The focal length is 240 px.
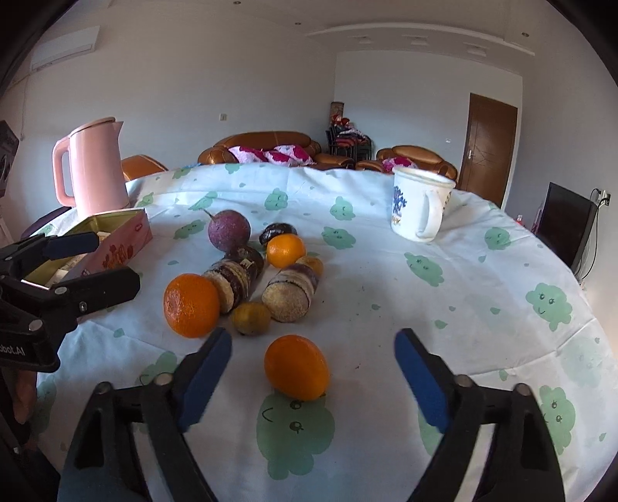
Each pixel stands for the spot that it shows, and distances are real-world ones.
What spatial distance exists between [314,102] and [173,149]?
8.771ft

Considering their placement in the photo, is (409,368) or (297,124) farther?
(297,124)

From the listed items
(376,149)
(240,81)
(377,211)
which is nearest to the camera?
(377,211)

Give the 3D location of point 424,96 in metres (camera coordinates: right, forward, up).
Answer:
(1.926, 2.939, 2.899)

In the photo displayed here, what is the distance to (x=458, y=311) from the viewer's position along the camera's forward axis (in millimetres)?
197

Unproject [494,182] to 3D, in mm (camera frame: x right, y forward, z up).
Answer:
(3047, 2916, 1391)

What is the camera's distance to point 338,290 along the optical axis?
0.719 ft

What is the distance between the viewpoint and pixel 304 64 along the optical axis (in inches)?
115.82

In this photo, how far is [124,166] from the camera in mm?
1060

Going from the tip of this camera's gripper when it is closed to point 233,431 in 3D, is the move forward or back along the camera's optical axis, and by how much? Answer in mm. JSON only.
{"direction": "back", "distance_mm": 24}

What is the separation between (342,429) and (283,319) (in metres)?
0.096

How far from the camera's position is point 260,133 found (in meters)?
2.764

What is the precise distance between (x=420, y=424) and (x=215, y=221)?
0.264m

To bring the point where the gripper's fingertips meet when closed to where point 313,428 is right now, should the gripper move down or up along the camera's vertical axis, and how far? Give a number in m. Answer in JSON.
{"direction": "down", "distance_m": 0.056}

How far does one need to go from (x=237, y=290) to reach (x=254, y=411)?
92 millimetres

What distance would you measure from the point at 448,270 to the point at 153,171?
1535 mm

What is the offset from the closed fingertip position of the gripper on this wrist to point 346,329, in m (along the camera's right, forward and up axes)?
(0.026, 0.050, -0.013)

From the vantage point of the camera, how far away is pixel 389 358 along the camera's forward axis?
15.5 cm

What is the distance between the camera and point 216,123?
2386 mm

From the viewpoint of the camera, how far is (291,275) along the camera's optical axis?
0.179m

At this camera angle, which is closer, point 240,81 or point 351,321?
point 351,321

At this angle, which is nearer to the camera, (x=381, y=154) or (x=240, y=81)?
(x=240, y=81)

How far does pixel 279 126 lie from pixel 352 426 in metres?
3.841

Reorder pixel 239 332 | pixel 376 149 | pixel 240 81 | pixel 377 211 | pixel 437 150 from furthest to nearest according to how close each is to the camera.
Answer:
pixel 376 149 → pixel 437 150 → pixel 240 81 → pixel 377 211 → pixel 239 332

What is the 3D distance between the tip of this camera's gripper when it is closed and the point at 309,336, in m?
0.046

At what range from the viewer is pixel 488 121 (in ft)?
8.244

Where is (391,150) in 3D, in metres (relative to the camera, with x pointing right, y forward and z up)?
(1.303, 3.406, 1.894)
